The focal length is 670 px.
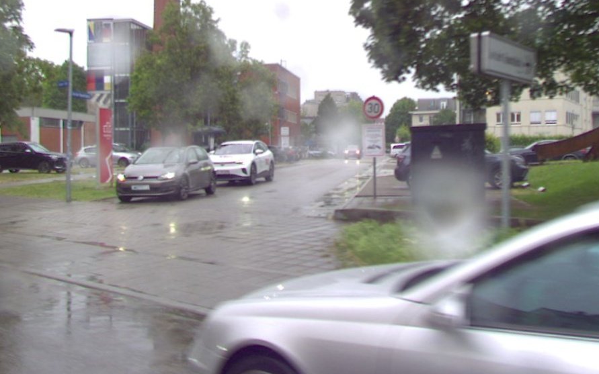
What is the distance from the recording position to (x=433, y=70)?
1407cm

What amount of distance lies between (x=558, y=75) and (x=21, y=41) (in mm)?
13490

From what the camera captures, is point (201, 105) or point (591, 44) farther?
point (201, 105)

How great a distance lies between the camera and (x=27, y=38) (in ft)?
59.2

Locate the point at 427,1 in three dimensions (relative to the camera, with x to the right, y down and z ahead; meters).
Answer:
(1.77, -2.52, 9.18)

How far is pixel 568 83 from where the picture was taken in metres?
14.2

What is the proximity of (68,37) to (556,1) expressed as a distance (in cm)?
1232

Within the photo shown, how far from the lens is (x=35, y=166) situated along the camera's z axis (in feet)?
111

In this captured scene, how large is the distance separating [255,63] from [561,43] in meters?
29.8

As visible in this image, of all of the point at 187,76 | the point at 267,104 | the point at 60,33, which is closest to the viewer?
the point at 60,33

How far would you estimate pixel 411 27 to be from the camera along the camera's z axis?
9345 mm

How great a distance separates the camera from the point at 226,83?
116ft

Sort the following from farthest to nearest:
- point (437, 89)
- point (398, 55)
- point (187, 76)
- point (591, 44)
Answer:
point (187, 76), point (437, 89), point (591, 44), point (398, 55)

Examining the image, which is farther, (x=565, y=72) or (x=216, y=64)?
(x=216, y=64)

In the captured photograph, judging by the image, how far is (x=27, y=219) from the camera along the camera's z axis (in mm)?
15022

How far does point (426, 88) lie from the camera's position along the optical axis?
15.4m

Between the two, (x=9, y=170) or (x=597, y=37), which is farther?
(x=9, y=170)

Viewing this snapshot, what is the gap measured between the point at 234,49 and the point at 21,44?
25.7 metres

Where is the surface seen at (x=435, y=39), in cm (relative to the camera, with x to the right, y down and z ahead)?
(195, -207, 953)

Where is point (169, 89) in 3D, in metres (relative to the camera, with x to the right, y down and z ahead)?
(-6.93, -5.06, 35.24)

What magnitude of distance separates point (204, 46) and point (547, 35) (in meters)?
21.4

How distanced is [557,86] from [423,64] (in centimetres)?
324

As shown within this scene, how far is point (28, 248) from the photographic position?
10.8 meters
